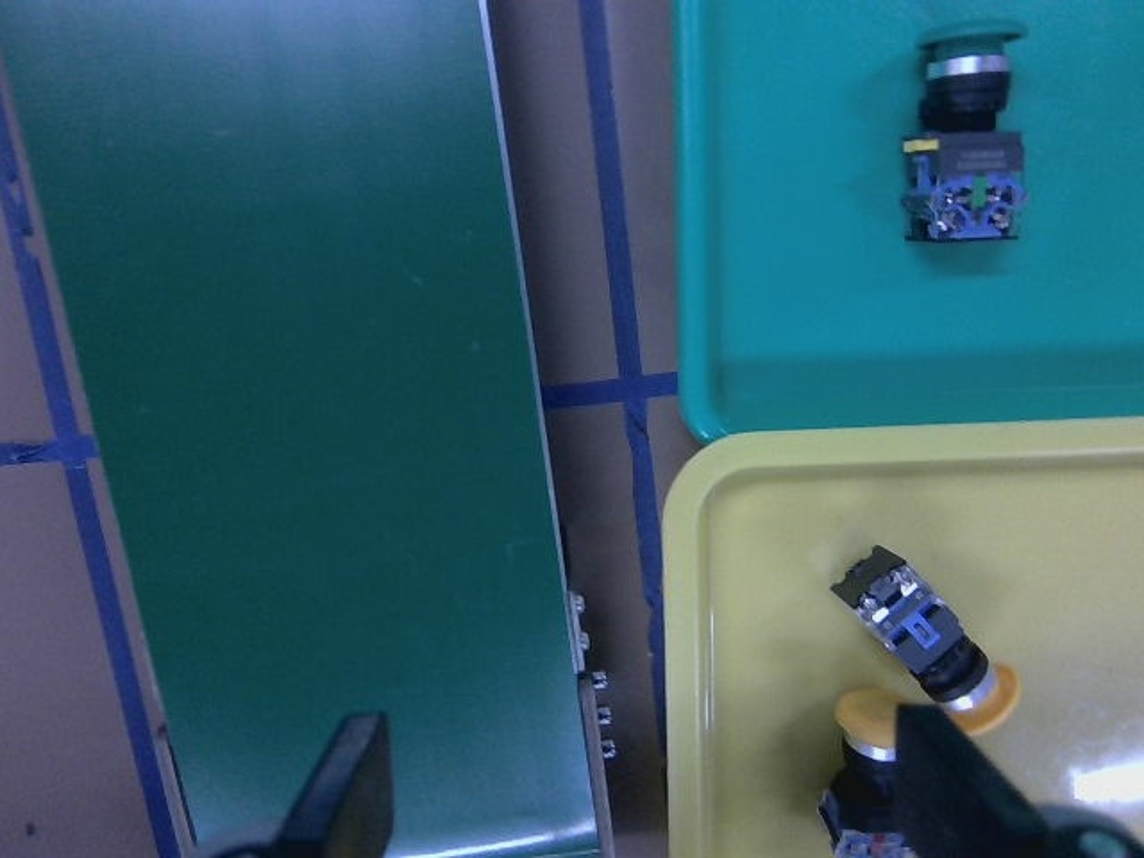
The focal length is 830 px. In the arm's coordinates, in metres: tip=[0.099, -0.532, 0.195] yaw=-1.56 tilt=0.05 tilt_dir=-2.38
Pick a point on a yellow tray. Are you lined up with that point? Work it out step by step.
Yellow tray: pixel (1019, 517)
Going straight down, the gripper lands at: (587, 494)
Error right in the picture ≈ 0.189 m
Error up in the picture ≈ -0.016 m
Picture right, in the arm's axes = (cos(yaw), sin(yaw)) = (cos(-1.56), sin(-1.56)) = (0.011, -1.000)
Picture up, in the arm's axes = (-sin(yaw), cos(yaw)) = (1.000, 0.011)
Move = error right × picture right + error up × picture up = 0.189 × (0.011, -1.000) + (-0.016) × (1.000, 0.011) = (-0.014, -0.189) m
Goal = tip + move = (0.099, -0.532) + (-0.014, -0.189) = (0.085, -0.721) m
Distance to move = √((-0.014)² + (-0.189)²) = 0.190 m
Lined up (within 0.02 m)? 0.190 ≥ 0.02, so no
